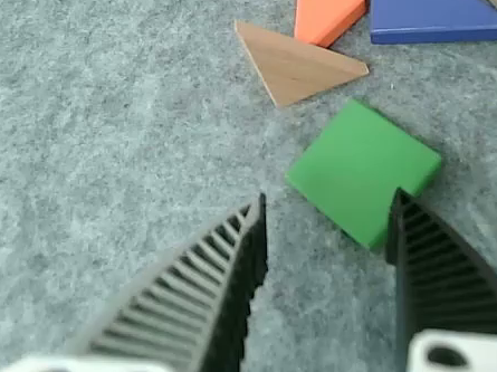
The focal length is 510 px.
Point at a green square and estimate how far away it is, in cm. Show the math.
Pixel: (363, 171)
Opposite edges: (329, 218), (397, 125)
Span in pixels = √((397 − 329)² + (218 − 125)²) = 115 px
Physical span ≈ 3.1 cm
Distance = focal length × physical span ÷ span in pixels = 510 × 3.1 ÷ 115 = 13.7 cm
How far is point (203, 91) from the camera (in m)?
0.166
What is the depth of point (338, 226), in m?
0.142
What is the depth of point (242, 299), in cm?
9.9
